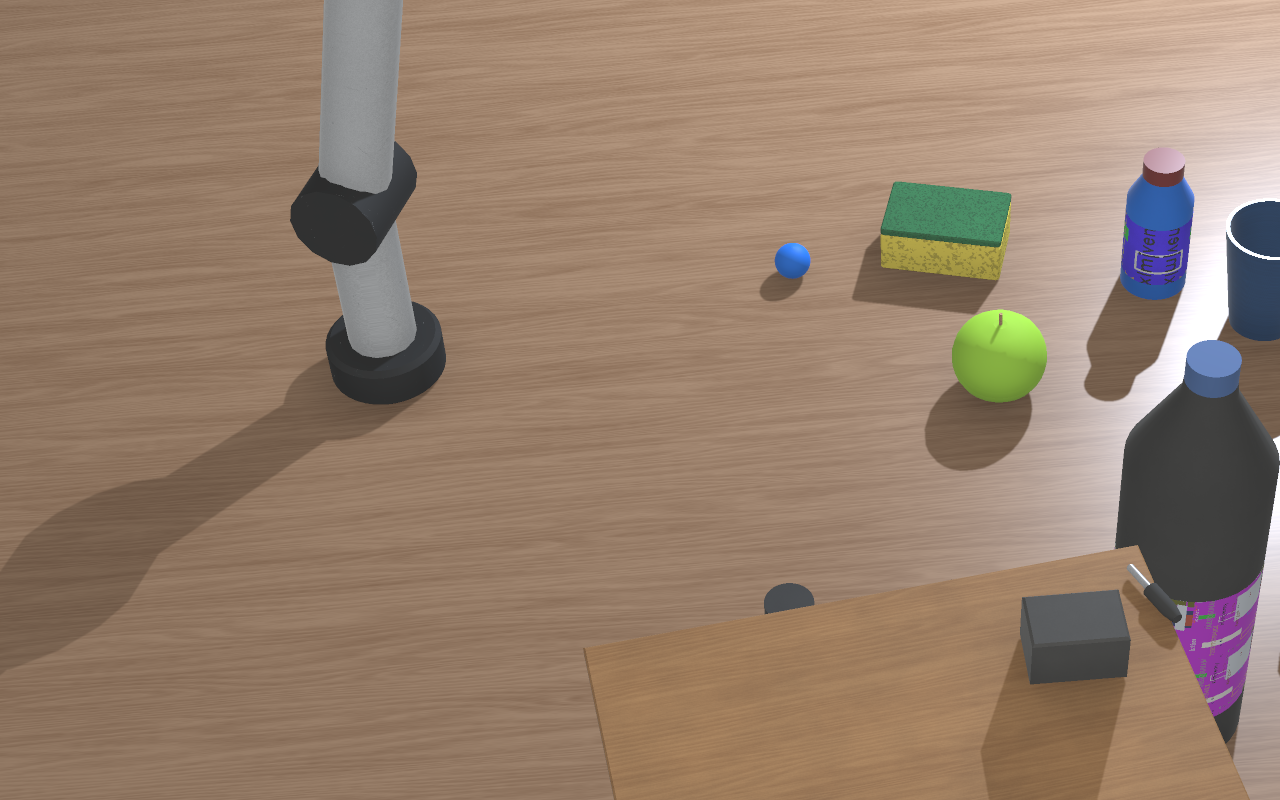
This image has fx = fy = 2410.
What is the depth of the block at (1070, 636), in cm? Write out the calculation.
Physical size ≈ 5.1 cm
Endpoints: (1021, 641), (1128, 632)
Size in pixels = √((1128 − 1021)² + (641 − 632)²) = 107 px
Depth = focal length × physical size / size in pixels = 2410 × 5.1 / 107 = 114.9 cm
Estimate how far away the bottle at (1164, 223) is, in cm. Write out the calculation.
Physical size ≈ 4.8 cm
Endpoints: (1125, 220), (1191, 226)
Size in pixels = √((1191 − 1125)² + (226 − 220)²) = 66 px
Depth = focal length × physical size / size in pixels = 2410 × 4.8 / 66 = 175.3 cm
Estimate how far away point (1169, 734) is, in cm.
115.5
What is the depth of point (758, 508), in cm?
170.2
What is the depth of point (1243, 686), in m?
1.51
